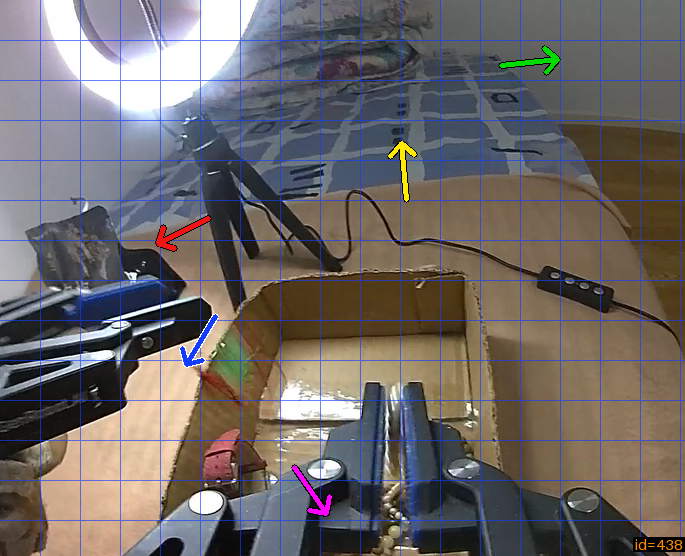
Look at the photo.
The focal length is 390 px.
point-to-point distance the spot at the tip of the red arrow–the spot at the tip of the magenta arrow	57 centimeters
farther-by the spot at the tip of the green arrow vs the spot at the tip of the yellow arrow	50 centimeters
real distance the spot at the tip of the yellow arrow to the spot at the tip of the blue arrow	50 centimeters
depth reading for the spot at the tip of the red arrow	55 centimeters
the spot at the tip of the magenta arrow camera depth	7 centimeters
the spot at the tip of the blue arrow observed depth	34 centimeters
